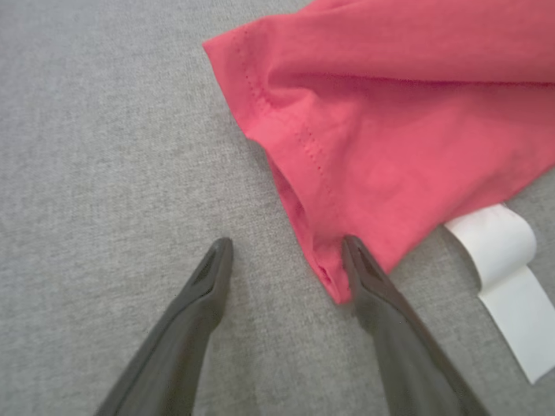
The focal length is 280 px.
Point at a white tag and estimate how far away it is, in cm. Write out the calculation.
Location: (493, 233)
Edge pixels: (480, 209), (554, 367)
Size in the image = √((554 − 480)² + (367 − 209)²) = 174 px
Physical size ≈ 6.2 cm
Depth = focal length × physical size / size in the image = 280 × 6.2 / 174 = 10.0 cm
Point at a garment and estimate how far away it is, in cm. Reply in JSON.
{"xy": [411, 103], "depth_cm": 11.9}
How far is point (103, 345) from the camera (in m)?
0.090
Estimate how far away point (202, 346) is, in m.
0.074
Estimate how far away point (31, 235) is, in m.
0.102
